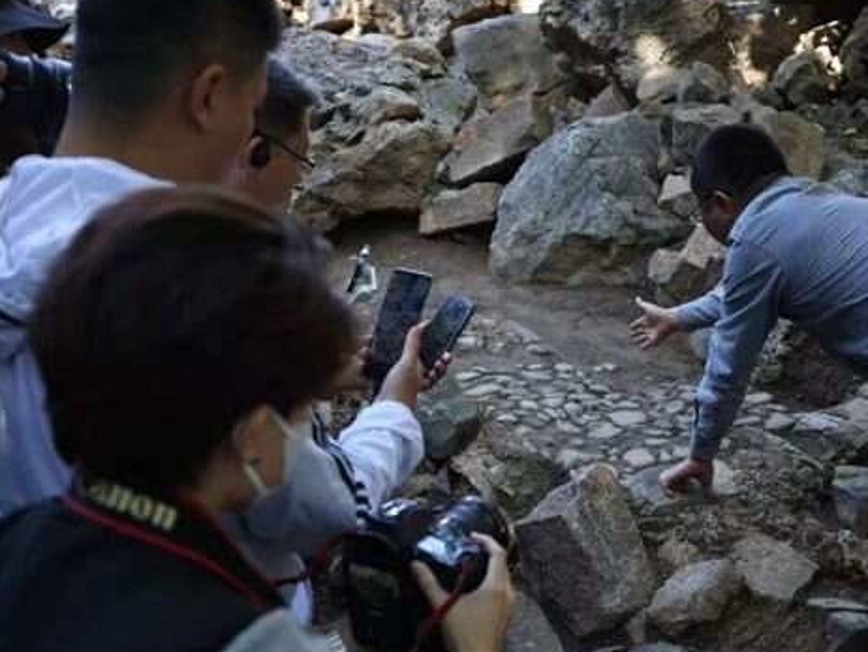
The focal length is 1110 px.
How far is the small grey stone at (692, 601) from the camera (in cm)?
332.6
